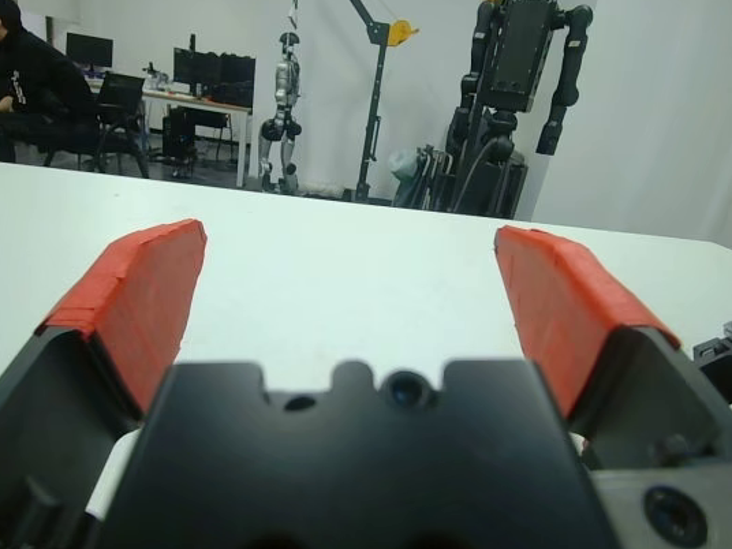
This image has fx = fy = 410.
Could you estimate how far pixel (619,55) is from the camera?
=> 225 cm
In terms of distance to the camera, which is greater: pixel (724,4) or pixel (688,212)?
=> pixel (688,212)
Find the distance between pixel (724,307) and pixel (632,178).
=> 239 cm
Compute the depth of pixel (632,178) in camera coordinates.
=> 247 cm
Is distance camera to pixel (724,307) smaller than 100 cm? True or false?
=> true
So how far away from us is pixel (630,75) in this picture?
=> 229 cm
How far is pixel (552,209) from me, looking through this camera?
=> 257 cm
